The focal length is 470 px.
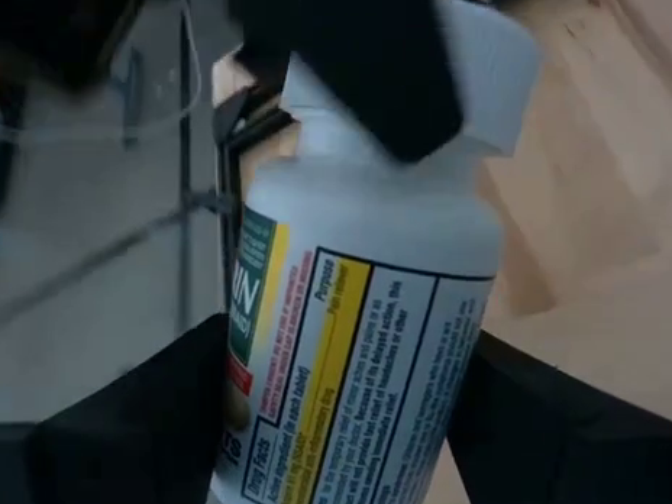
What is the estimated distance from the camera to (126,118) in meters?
2.73

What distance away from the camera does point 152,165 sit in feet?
7.80

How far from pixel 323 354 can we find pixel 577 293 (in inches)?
11.90

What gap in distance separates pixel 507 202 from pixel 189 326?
5.429 feet

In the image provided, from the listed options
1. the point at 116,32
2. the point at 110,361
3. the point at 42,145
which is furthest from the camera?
the point at 42,145

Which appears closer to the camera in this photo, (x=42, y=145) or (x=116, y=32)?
(x=116, y=32)

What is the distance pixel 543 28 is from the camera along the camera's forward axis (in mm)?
409

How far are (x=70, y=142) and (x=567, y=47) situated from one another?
3.40 m

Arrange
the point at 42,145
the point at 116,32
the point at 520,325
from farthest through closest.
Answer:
the point at 42,145, the point at 520,325, the point at 116,32

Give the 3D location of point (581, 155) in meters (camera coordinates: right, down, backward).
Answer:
(0.178, -0.070, -0.358)

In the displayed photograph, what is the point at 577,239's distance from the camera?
0.34 meters

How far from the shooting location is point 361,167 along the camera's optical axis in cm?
7.5

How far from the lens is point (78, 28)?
0.13 m

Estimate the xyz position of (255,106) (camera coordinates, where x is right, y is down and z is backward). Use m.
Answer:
(-0.101, -0.180, -0.576)

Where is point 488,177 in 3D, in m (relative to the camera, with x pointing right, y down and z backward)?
(0.122, -0.060, -0.391)

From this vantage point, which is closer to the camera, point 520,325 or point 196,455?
point 196,455

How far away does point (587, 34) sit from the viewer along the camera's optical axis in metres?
0.39

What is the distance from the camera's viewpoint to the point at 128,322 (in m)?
2.06

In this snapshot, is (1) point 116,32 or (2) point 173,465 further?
(1) point 116,32

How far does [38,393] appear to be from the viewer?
2252 millimetres

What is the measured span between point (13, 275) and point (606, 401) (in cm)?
354.3

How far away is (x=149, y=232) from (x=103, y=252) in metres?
0.38

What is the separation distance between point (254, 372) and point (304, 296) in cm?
1.7
